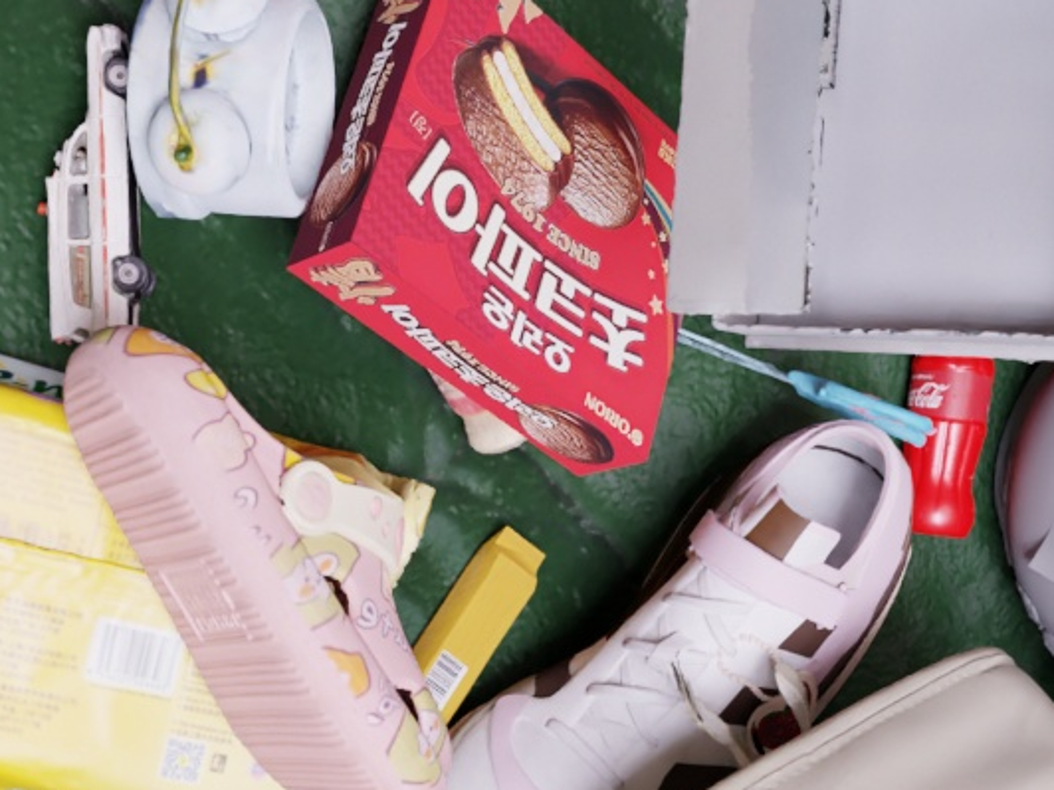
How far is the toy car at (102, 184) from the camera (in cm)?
64.7
